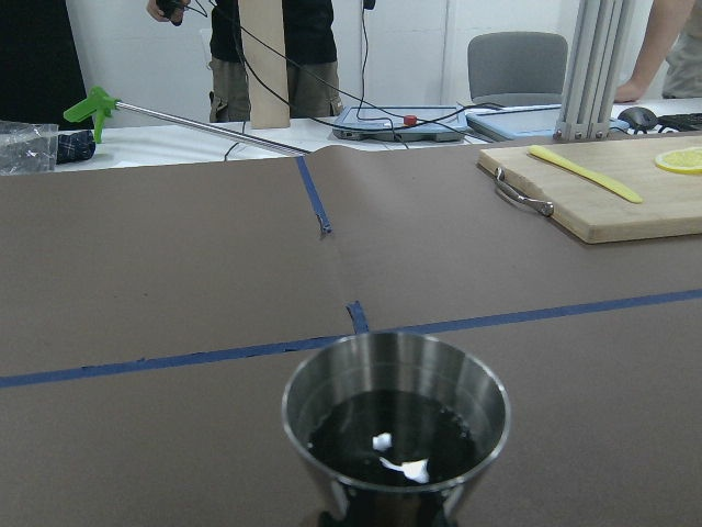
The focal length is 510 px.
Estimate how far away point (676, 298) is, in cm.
35.9
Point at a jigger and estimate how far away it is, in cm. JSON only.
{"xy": [428, 383], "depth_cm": 20.9}
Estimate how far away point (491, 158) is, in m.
0.594
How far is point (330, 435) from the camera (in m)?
0.196
